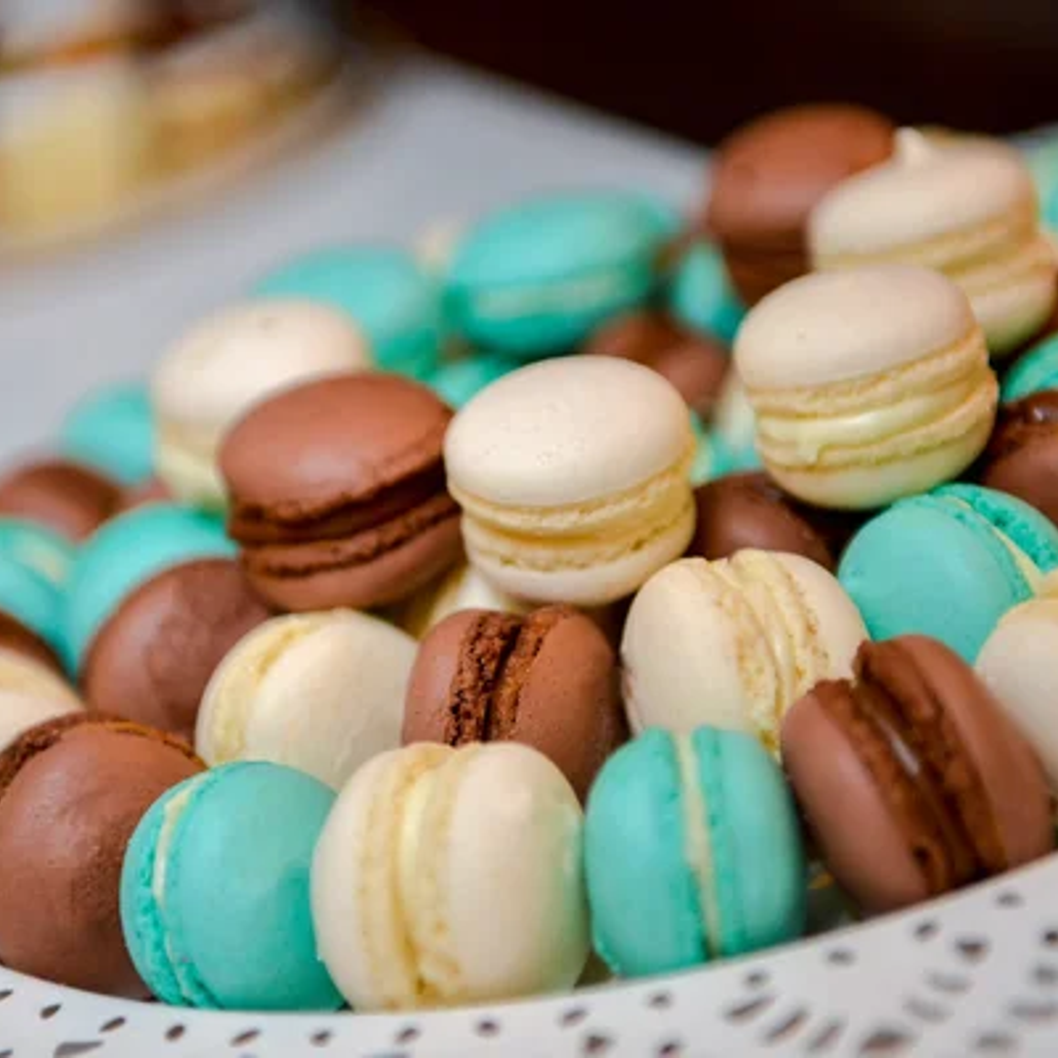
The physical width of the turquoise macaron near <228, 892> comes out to 39 mm.
